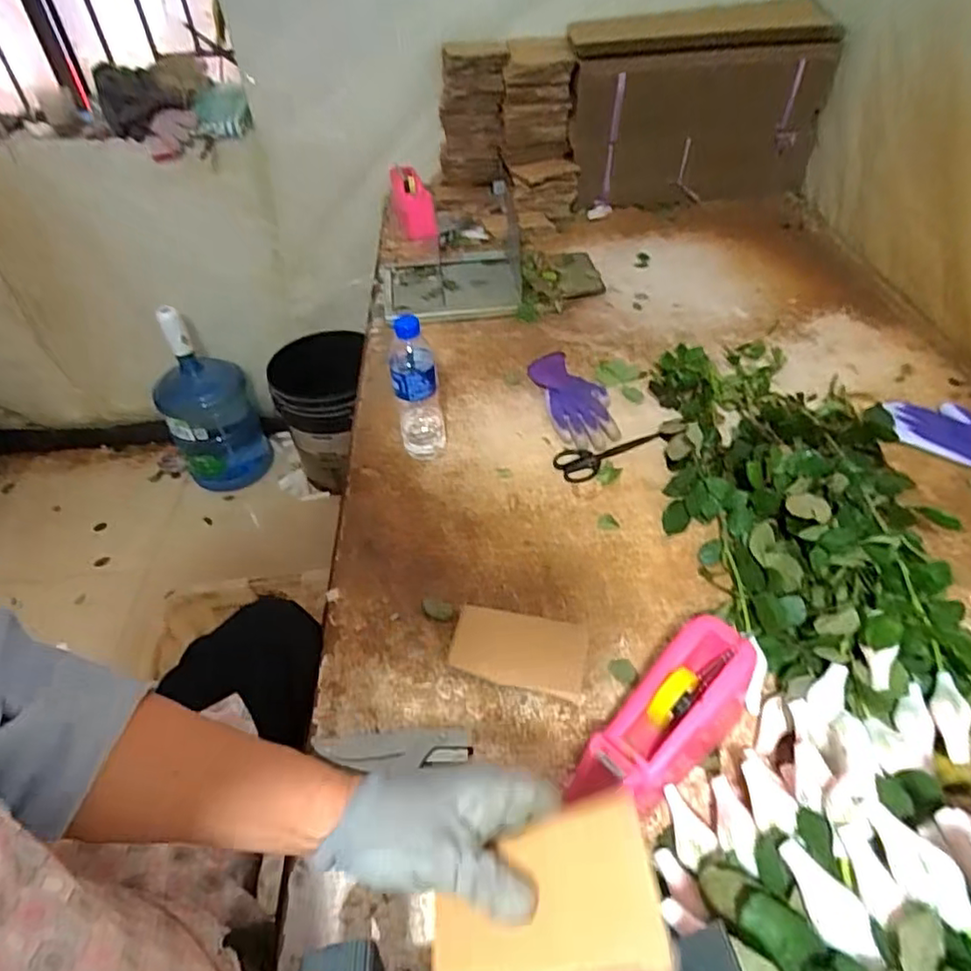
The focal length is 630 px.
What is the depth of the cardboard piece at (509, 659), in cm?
68.5
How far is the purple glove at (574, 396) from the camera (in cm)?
96.1
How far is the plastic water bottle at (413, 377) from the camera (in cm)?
85.1
